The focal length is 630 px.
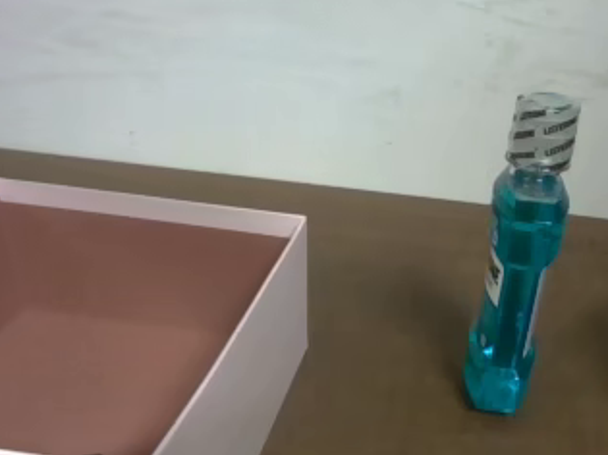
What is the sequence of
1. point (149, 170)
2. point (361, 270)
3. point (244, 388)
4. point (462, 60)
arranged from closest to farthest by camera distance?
point (244, 388) < point (361, 270) < point (462, 60) < point (149, 170)

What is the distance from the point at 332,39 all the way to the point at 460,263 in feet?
0.780

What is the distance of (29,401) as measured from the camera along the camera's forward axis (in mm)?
366

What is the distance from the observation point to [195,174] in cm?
67.1

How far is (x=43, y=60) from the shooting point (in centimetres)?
67.2

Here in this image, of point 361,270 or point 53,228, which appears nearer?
point 53,228

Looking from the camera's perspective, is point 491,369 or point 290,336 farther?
point 290,336

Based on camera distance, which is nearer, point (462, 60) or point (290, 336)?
point (290, 336)

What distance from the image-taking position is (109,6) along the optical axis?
62.9 cm

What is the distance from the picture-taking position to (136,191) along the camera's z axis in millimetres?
629

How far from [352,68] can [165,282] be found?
0.942ft

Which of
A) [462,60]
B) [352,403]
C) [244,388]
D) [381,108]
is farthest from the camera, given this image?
[381,108]

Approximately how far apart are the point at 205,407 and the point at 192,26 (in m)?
0.456

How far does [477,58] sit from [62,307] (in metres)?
0.390

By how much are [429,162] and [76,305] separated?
33.7 cm

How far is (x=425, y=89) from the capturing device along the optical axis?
0.577 metres

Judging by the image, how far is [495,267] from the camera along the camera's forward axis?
314 mm

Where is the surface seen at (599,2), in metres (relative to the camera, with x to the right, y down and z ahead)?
(0.250, -0.192, 0.505)

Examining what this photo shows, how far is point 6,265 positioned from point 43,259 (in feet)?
0.072

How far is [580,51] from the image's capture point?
0.525 meters

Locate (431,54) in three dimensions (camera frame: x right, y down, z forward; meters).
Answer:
(0.116, -0.156, 0.563)

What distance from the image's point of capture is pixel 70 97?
68.1 centimetres

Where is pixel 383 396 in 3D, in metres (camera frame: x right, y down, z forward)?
(0.047, 0.099, 0.361)
